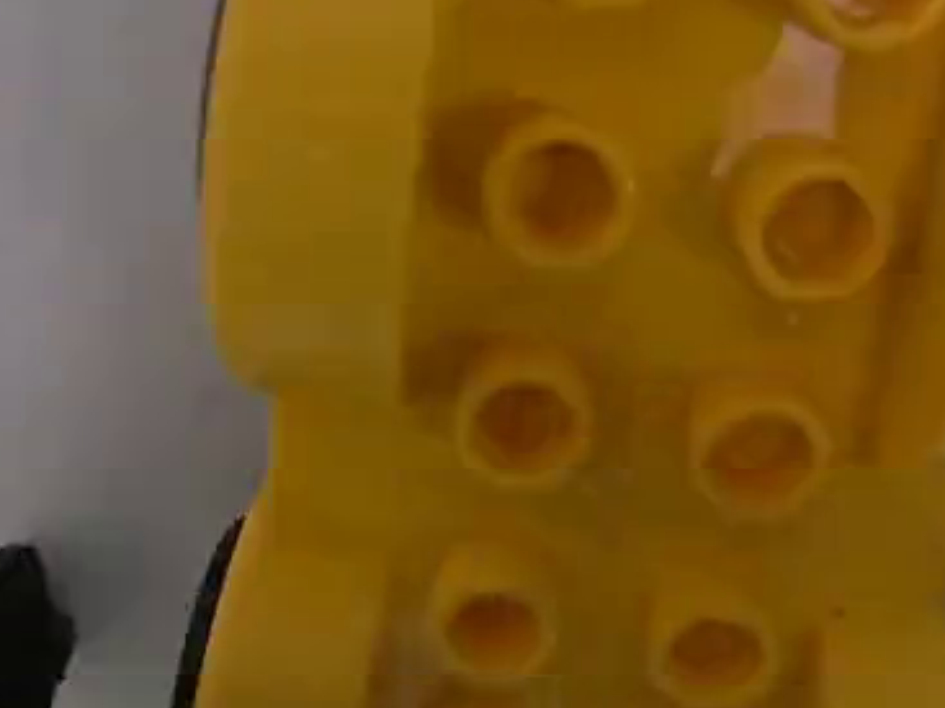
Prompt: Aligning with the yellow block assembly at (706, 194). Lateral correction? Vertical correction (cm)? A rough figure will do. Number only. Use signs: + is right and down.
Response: (+1, -5)

